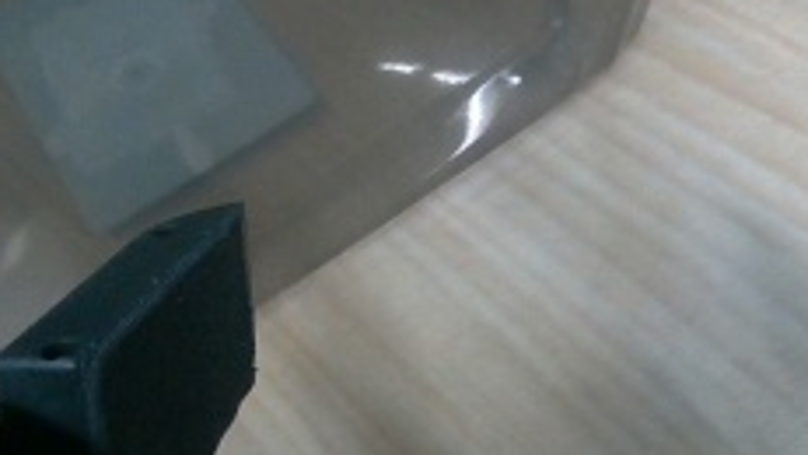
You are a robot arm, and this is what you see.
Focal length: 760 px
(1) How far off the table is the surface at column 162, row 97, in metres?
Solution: 0.000 meters
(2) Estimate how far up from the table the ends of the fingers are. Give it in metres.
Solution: 0.024 meters
